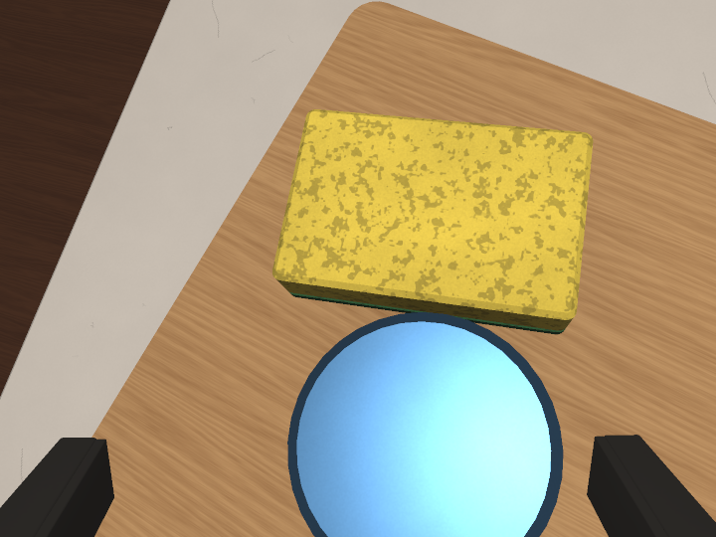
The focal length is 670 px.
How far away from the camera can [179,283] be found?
10.62 inches

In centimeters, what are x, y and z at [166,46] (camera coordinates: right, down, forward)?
(-8.7, -10.1, 30.4)

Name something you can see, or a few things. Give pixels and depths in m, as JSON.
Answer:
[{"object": "can", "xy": [425, 435], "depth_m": 0.203}, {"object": "sponge", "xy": [438, 218], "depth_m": 0.230}]

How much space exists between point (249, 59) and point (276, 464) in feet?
0.57

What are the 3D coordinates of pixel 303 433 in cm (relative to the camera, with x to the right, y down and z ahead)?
(-1.7, 5.2, 20.9)

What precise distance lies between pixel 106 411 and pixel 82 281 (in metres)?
0.06

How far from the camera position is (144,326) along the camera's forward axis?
267 mm

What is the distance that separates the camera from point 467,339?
0.21m

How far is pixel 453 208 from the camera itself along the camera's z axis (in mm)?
230

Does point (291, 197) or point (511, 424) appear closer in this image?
point (511, 424)

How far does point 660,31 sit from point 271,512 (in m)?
0.24

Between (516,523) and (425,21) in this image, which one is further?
(425,21)

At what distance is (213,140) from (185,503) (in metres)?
0.15

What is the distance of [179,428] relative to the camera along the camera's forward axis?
25.2cm

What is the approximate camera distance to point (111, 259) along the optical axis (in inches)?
10.93

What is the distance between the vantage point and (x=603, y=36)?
27.2cm

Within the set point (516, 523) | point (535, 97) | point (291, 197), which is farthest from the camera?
point (535, 97)

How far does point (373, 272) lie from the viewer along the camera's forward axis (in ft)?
0.75
